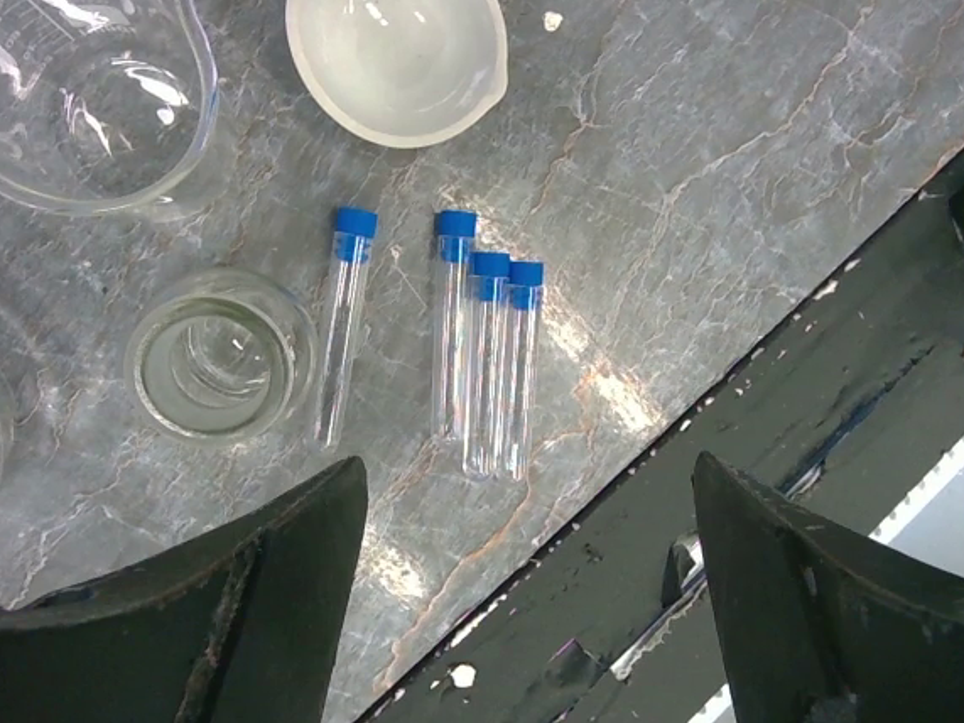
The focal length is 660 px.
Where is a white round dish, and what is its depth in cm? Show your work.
Pixel: (397, 53)
Opposite edges: (294, 65), (507, 65)
Size in pixels = 507 - 294 = 213 px
Physical size: about 6.4 cm
Depth = focal length * physical size / size in pixels = 660 * 6.4 / 213 = 19.8 cm
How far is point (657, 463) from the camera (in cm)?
27.6
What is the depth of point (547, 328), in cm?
25.2
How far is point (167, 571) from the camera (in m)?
0.085
